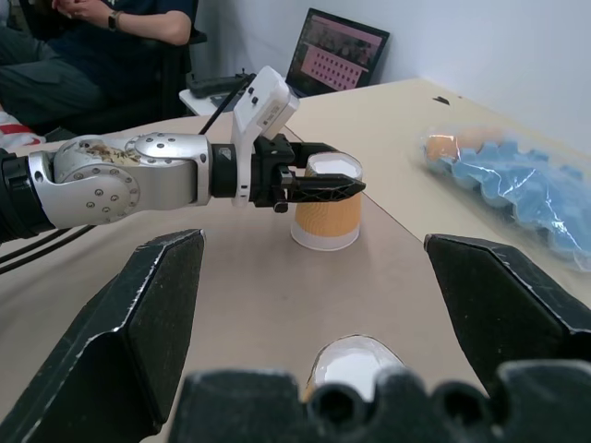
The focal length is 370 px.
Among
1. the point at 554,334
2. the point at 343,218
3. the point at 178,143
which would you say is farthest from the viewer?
the point at 343,218

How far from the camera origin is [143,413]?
0.216 feet

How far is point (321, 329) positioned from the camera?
0.306m

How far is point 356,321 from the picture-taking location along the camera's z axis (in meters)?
0.315

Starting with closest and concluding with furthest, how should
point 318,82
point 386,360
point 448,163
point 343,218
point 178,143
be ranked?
1. point 386,360
2. point 178,143
3. point 343,218
4. point 448,163
5. point 318,82

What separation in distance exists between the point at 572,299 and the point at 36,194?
287 millimetres

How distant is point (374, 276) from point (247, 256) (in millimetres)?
126

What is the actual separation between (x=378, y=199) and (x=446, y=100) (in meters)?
0.413

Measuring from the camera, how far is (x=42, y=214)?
0.250 metres

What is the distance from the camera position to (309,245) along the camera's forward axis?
1.224 ft

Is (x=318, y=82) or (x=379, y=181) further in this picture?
(x=318, y=82)

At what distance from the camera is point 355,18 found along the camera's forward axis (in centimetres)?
93.5

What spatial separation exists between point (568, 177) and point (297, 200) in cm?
35.8

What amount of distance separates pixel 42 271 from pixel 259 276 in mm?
191

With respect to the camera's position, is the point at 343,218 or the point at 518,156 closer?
the point at 343,218

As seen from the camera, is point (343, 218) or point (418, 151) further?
point (418, 151)

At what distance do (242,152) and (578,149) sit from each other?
60.2 cm

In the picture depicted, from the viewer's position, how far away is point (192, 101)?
99.3 cm

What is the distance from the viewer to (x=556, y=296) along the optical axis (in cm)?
6.3

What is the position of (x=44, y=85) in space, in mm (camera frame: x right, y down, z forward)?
(-685, -372, 1009)

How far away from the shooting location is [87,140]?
10.44 inches

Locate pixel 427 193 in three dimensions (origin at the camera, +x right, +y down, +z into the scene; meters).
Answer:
(0.176, -0.033, 0.473)

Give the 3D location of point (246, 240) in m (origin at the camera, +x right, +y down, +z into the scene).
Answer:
(-0.046, 0.022, 0.379)
